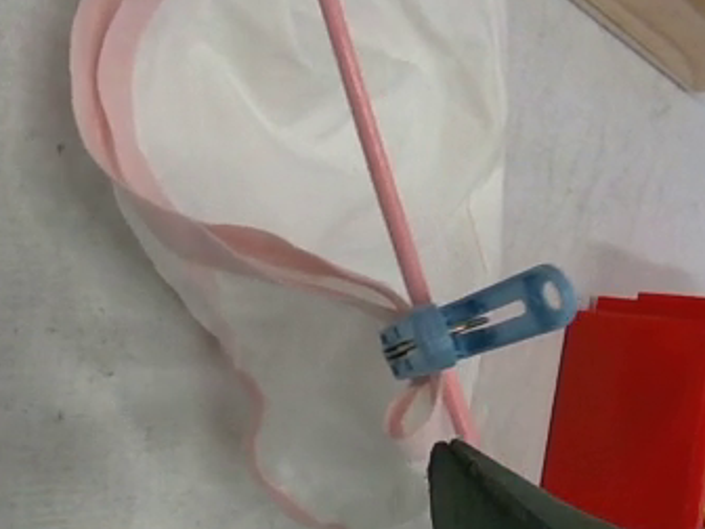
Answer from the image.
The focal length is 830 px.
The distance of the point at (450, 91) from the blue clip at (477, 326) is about 0.193m.
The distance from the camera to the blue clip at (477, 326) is 0.167m.
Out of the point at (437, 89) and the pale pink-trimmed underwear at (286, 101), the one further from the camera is the point at (437, 89).
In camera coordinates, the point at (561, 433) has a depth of 0.427m.
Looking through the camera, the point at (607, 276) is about 0.462m away.
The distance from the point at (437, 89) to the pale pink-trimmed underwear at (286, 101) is 0.080m.
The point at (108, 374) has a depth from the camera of 0.232m.
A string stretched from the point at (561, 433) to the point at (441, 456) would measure 0.303m.
